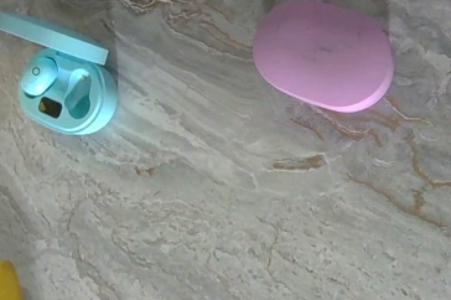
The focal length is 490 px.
The earbud sits on which side of the fingers, left or right?
=> left
How far ahead of the fingertips is the pink case at <320, 51>, measured along the gripper's pointing direction?
=> approx. 11.4 centimeters
Which way is the light teal oval charging case at <77, 104> from the gripper, left or right?
=> left
In image terms, is the pink case at <320, 51> left of the end effector?
=> no
how far forward must the claw go to be level with the earbud
=> approx. 16.4 centimeters
